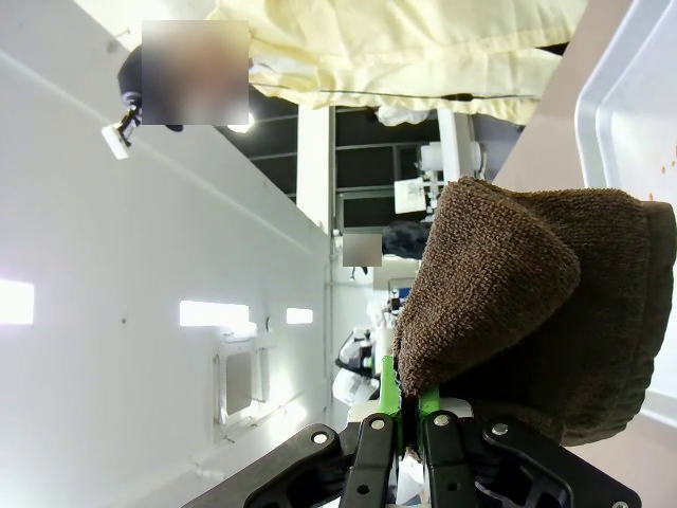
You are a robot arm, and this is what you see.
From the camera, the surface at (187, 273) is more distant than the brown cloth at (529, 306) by 246 centimetres.
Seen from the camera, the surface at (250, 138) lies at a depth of 600 centimetres.
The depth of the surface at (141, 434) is 190 centimetres.
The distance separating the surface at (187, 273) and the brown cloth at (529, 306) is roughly 268 centimetres.
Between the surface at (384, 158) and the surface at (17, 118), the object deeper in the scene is the surface at (384, 158).
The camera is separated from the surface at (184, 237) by 253 centimetres.
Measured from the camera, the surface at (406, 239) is 256 centimetres away.
